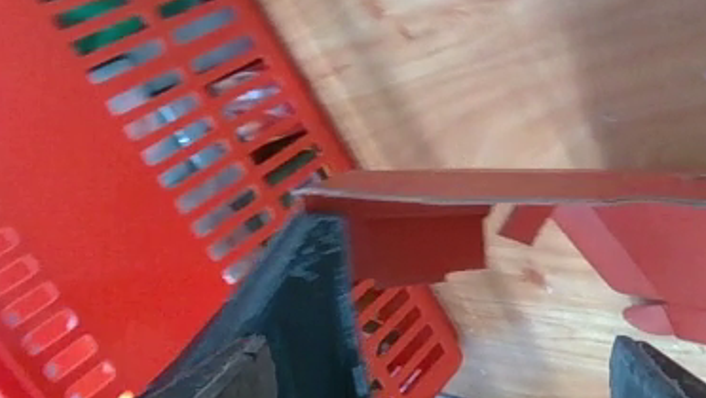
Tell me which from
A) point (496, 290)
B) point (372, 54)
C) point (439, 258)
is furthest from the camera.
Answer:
point (496, 290)

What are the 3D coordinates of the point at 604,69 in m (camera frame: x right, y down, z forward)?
(0.098, -0.050, 0.311)

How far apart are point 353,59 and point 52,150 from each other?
157 millimetres

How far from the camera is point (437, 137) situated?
0.42 meters

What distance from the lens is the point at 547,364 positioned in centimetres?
46.1

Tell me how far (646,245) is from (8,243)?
28.8cm

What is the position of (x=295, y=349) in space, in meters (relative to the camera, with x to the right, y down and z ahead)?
(-0.017, 0.045, 0.245)

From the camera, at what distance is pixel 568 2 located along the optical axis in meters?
0.31

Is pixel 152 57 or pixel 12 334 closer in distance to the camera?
pixel 12 334

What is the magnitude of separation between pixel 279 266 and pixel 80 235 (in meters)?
0.20

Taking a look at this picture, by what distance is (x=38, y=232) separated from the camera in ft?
1.31

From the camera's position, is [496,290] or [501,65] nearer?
[501,65]

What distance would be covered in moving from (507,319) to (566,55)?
7.62 inches

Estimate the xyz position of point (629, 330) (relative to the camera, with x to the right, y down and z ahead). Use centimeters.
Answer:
(13.6, 6.4, 38.3)

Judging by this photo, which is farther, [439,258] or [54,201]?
[54,201]

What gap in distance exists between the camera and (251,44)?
482 mm

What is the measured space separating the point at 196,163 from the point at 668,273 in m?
0.25

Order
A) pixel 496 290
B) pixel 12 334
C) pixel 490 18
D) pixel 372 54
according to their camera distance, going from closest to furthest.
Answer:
pixel 490 18 < pixel 12 334 < pixel 372 54 < pixel 496 290

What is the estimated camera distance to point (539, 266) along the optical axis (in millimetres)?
415

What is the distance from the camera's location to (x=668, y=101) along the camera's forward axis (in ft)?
0.97

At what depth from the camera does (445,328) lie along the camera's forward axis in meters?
0.51

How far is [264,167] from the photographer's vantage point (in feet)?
1.53

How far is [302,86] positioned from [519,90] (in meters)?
0.17
